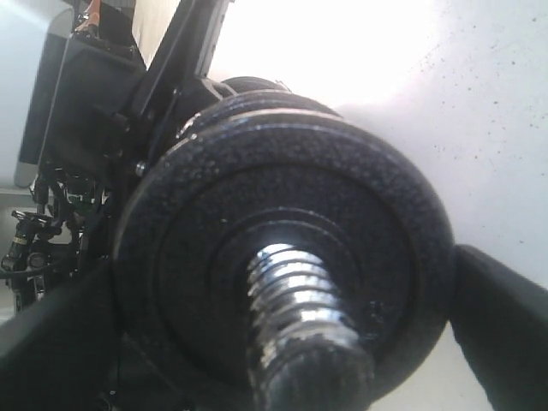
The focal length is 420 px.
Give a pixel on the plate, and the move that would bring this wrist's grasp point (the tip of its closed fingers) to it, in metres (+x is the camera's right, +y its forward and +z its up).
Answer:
(205,257), offset (-0.014, -0.031, 0.017)

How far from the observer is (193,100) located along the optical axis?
227 millimetres

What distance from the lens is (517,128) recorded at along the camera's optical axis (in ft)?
0.550

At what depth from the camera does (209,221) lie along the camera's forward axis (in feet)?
0.286

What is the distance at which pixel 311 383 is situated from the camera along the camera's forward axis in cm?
6.1

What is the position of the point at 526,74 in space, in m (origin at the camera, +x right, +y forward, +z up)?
(0.100, 0.168, 0.045)

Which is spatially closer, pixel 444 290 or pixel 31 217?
pixel 444 290

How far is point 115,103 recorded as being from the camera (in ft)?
0.692

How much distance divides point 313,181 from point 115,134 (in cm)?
15.3

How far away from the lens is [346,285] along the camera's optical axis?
0.300ft

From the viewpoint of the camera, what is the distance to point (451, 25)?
20.9 centimetres

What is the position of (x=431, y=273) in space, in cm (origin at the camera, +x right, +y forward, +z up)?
(3.5, 9.3, -1.9)

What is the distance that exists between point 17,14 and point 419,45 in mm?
186

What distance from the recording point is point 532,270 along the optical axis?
0.153 m

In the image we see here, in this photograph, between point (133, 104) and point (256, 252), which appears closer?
point (256, 252)

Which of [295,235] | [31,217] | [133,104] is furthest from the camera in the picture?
[31,217]

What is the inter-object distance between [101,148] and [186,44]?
6.8 centimetres

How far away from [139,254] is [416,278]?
6.0 cm
